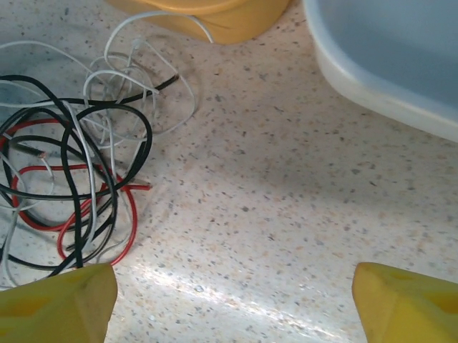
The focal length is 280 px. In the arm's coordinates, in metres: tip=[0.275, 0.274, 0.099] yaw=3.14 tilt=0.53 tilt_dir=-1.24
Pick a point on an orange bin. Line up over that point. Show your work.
Orange bin: pixel (232, 21)
Spot straight below the gripper: (259, 233)
Gap right in the image: about -0.007 m
Gap up in the image: about 0.113 m
Image right, in the arm's axes = (cos(yaw), sin(yaw)) = (cos(3.14), sin(3.14)) = (-1.000, 0.002)
Image up, in the arm's axes = (-sin(yaw), cos(yaw)) = (-0.002, -1.000)
Move = gap right * image right + gap up * image up = -0.007 * (-1.000, 0.002) + 0.113 * (-0.002, -1.000) = (0.007, -0.113) m
Goal = tip + move = (0.275, 0.274) + (0.007, -0.113) = (0.282, 0.161) m
Distance to move = sqrt(0.007^2 + (-0.113)^2) = 0.113 m
Lined up to begin with (within 0.02 m)? 0.113 >= 0.02, so no
